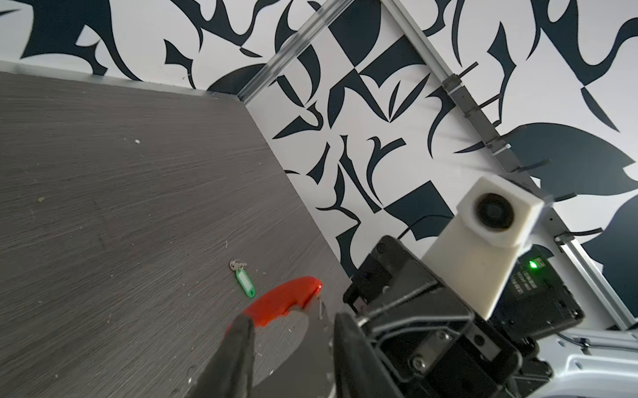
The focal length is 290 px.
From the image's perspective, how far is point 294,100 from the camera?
0.803 m

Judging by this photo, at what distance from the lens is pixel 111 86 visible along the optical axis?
1.447 ft

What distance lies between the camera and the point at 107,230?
33.9 centimetres

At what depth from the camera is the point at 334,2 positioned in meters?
0.699

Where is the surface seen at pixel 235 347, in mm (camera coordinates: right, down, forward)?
(-22, 36, 79)

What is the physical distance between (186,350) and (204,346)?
26 mm

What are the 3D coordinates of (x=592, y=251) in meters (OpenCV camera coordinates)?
(0.548, 0.093, 0.666)

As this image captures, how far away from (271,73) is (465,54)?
47.4cm

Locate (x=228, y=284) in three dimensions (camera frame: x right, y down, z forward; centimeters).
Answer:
(-14.4, 12.3, 46.1)

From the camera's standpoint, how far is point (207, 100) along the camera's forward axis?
66.3 cm

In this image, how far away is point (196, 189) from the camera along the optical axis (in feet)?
1.630

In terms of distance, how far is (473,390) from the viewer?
18.8 centimetres

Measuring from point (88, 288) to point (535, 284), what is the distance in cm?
40.8

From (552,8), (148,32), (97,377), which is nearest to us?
(97,377)

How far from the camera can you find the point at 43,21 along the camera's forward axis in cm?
32.6

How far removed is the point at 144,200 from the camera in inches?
15.74

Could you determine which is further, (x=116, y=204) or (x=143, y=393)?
(x=116, y=204)

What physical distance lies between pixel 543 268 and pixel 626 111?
57.4 centimetres

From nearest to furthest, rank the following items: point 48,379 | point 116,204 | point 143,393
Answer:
1. point 48,379
2. point 143,393
3. point 116,204

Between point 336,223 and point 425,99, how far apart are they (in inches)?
14.93

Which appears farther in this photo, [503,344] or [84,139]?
[84,139]

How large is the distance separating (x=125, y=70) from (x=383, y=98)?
0.574 m

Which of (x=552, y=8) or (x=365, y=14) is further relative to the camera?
(x=365, y=14)
